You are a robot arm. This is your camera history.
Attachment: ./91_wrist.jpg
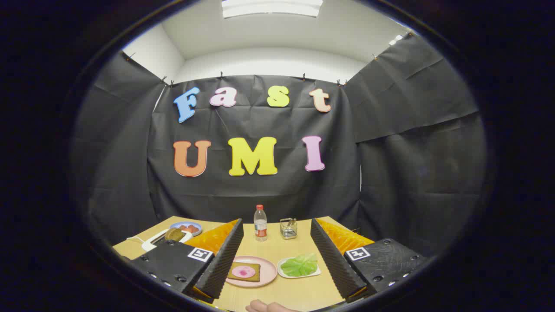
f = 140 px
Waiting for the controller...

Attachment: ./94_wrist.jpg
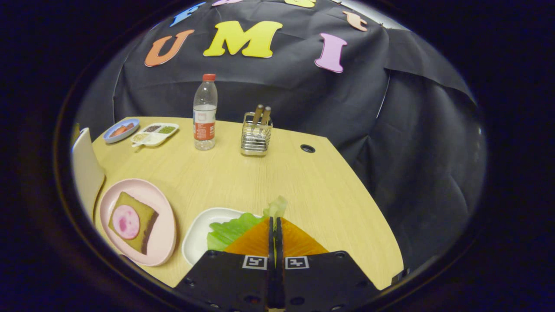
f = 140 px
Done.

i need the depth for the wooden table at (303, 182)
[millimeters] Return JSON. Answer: {"estimate_mm": 332}
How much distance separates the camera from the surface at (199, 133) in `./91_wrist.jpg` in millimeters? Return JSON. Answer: {"estimate_mm": 942}
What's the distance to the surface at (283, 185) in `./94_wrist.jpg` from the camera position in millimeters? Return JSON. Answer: {"estimate_mm": 308}
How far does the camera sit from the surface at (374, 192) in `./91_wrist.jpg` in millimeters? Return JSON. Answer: {"estimate_mm": 837}
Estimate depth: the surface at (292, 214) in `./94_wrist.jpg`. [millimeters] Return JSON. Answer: {"estimate_mm": 244}
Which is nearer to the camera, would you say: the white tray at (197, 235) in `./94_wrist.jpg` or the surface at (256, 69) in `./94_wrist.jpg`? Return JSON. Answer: {"estimate": "white tray at (197, 235) in `./94_wrist.jpg`"}
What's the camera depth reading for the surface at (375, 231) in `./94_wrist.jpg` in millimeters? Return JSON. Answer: {"estimate_mm": 221}
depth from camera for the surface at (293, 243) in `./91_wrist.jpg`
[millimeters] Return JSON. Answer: {"estimate_mm": 561}
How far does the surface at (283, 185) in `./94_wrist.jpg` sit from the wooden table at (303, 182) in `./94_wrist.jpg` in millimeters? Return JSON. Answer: {"estimate_mm": 55}
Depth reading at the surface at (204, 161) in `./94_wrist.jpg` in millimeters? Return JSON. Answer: {"estimate_mm": 315}
